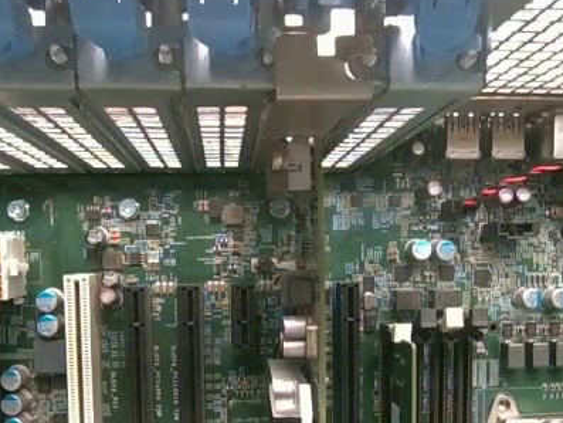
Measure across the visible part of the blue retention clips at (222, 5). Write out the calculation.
Physical size ~ 1.1 cm
Endpoints: (188, 7), (252, 5)
Apparent size = sqrt((252 - 188)**2 + (7 - 5)**2) = 64 px
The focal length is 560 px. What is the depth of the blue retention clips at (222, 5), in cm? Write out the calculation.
Depth = focal length * physical size / apparent size = 560 * 1.1 / 64 = 9.6 cm
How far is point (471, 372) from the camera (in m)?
0.227
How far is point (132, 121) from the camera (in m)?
0.136
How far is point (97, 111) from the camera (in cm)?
12.6
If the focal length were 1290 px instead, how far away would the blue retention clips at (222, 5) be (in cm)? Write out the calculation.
Depth = focal length * physical size / apparent size = 1290 * 1.1 / 64 = 22.2 cm
